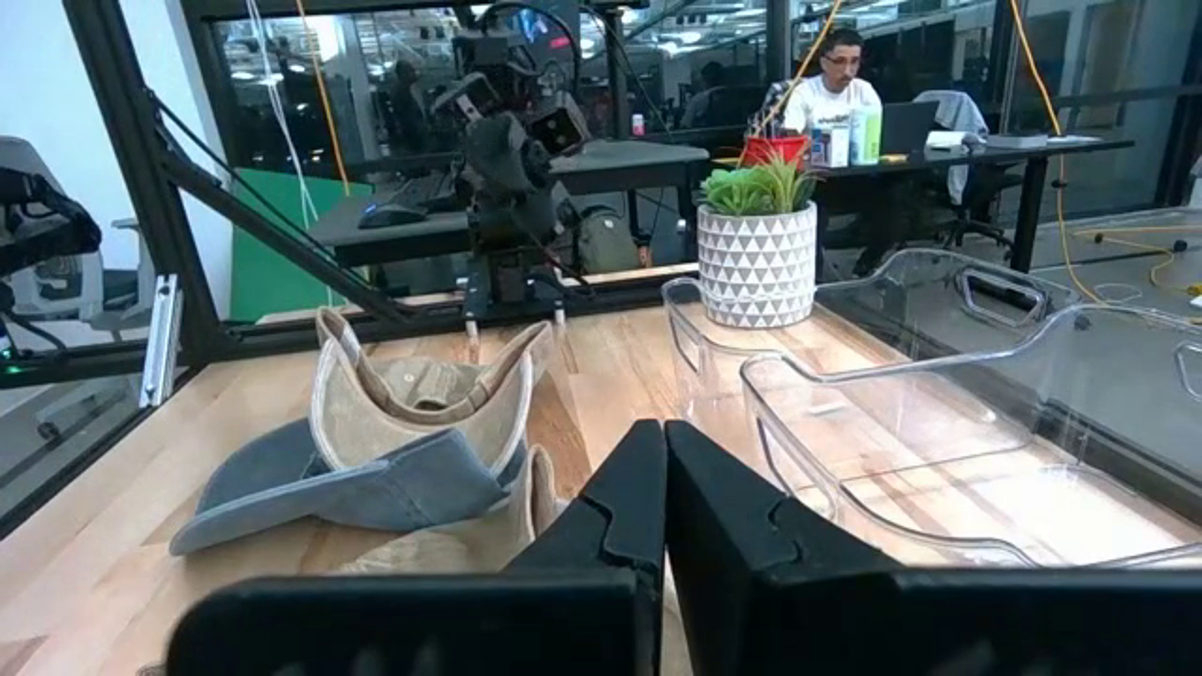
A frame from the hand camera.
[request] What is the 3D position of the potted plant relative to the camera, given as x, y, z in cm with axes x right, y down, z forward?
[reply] (15.8, -14.0, 66.7)
